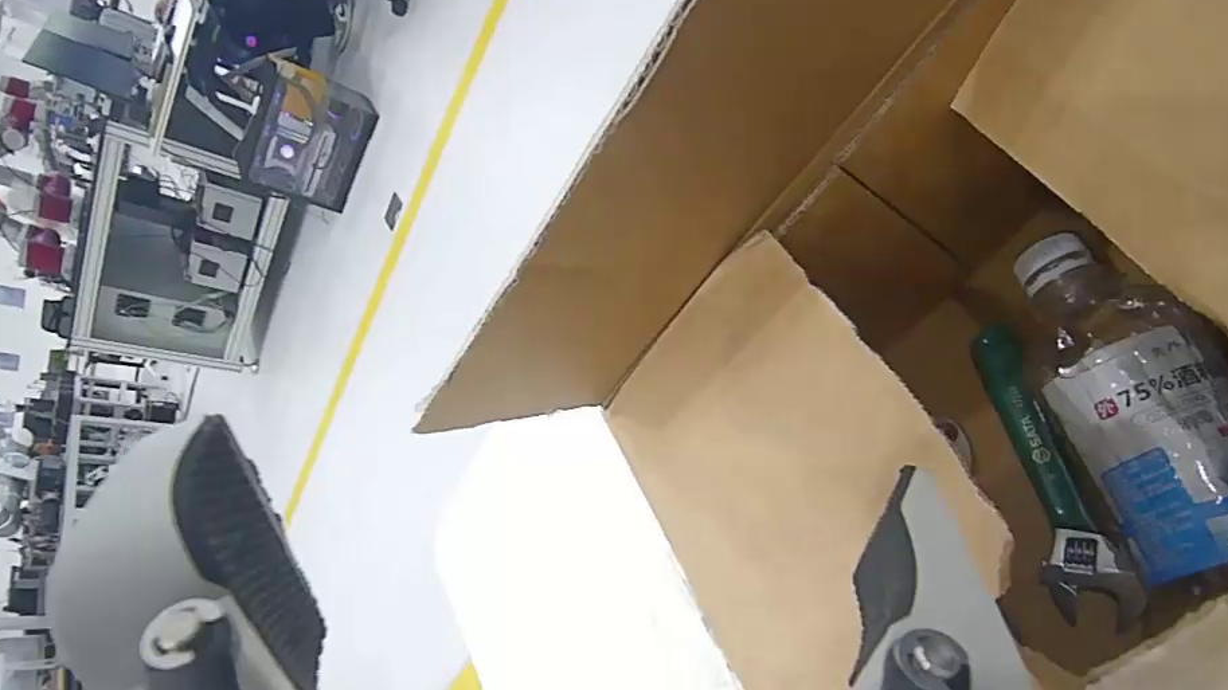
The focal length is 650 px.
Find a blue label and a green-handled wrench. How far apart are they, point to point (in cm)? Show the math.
Blue label: pixel (1174, 534), depth ≈ 22.4 cm
Green-handled wrench: pixel (1084, 559), depth ≈ 29.3 cm
Difference across the image ≈ 2.9 cm
Depth difference = 29.3 - 22.4 = 6.9 cm
Straight-line distance = √(difference across the image² + depth difference²) = √(2.9² + 6.9²) = 7.5 cm
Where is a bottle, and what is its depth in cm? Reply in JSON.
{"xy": [1199, 485], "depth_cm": 22.0}
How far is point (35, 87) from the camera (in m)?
2.75
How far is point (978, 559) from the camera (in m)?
0.18
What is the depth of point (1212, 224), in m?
0.17
